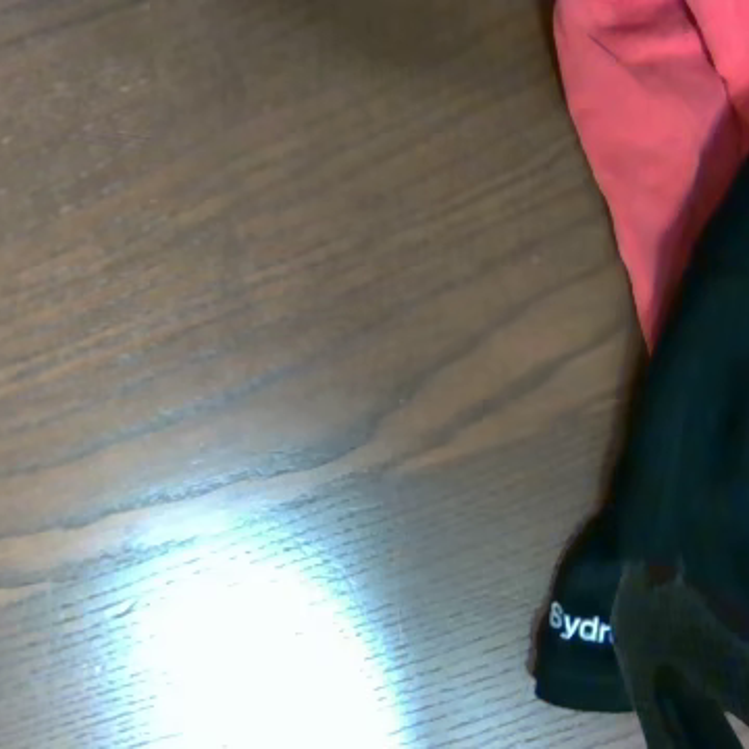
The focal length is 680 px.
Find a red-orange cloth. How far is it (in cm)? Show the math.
Location: (683, 69)
Opposite edges: (559, 59), (738, 165)
Size in the image = √((738 − 559)² + (165 − 59)²) = 208 px
True size ≈ 7.1 cm
Depth = focal length × true size / size in the image = 680 × 7.1 / 208 = 23.2 cm
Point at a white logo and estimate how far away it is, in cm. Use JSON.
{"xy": [589, 627], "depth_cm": 25.0}
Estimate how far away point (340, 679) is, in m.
0.269
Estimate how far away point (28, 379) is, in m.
0.255
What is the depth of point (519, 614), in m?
0.262
